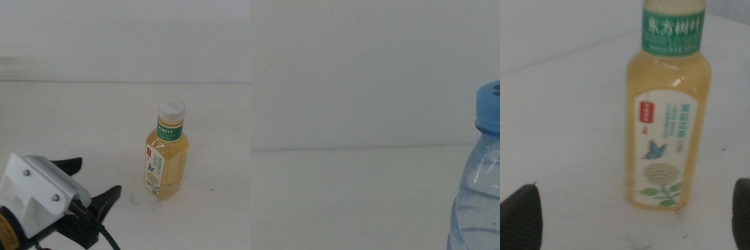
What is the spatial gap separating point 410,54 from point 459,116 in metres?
0.073

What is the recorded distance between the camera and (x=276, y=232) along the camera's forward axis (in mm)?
517

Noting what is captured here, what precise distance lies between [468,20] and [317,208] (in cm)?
20.4

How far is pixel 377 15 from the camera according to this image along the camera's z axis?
59.9cm

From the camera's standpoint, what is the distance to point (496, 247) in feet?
0.966

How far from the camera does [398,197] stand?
1.819ft

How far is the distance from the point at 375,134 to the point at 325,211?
124 millimetres

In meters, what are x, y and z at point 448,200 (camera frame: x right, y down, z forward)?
(0.059, 0.060, 0.542)

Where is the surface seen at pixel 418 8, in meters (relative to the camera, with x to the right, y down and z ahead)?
(0.037, -0.098, 0.592)

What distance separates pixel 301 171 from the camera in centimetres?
61.3

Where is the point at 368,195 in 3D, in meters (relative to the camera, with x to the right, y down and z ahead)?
(-0.006, 0.058, 0.562)

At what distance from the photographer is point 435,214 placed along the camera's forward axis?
522 millimetres

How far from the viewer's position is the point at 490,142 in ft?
0.953

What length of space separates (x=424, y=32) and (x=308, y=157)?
0.514ft

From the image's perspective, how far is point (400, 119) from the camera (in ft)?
2.082

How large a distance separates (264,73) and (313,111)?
0.180 ft

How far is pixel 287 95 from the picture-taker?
63.8 cm
